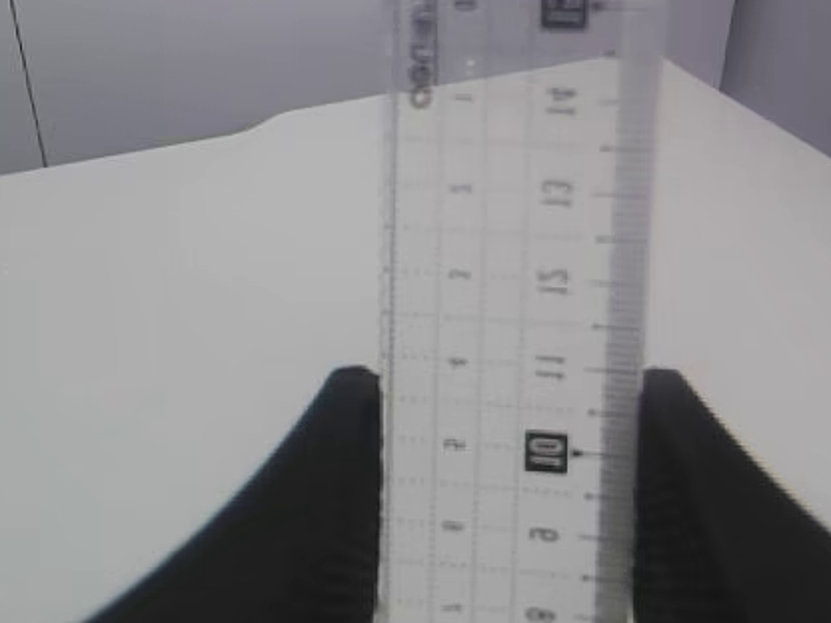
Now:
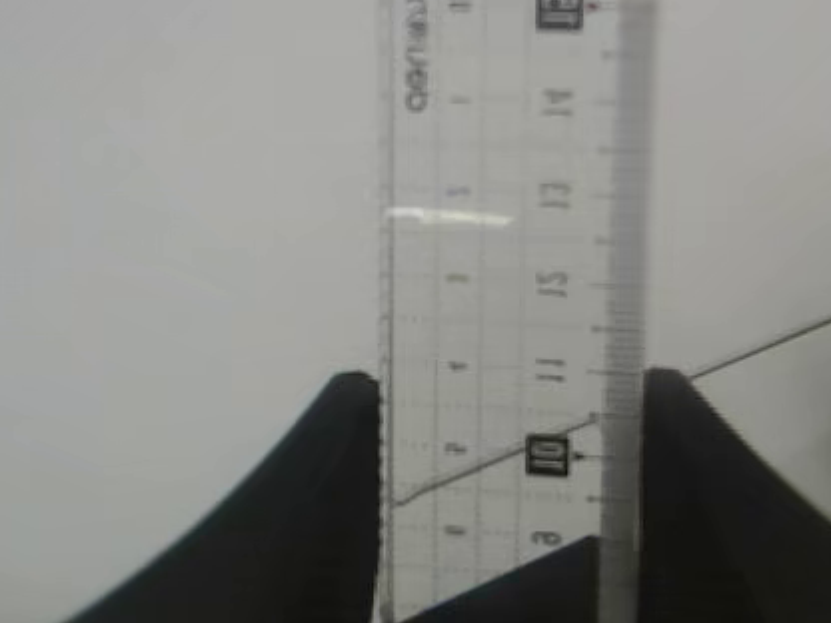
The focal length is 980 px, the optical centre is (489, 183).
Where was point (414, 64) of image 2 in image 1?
moved
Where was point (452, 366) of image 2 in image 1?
moved
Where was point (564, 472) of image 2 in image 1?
moved
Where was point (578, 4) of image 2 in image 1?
moved
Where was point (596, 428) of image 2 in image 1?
moved
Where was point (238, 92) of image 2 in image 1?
[161, 530]
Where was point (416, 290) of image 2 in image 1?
moved
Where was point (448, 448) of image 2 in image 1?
moved
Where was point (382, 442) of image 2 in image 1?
moved
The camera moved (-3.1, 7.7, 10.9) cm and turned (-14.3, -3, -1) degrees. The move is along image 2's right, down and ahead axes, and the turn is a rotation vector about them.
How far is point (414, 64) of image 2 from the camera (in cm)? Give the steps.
Same point in image 1: it moved, so can't triangulate
Estimated depth ≈ 10.7 cm
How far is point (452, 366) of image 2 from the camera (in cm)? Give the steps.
Same point in image 1: it moved, so can't triangulate
Estimated depth ≈ 11.1 cm
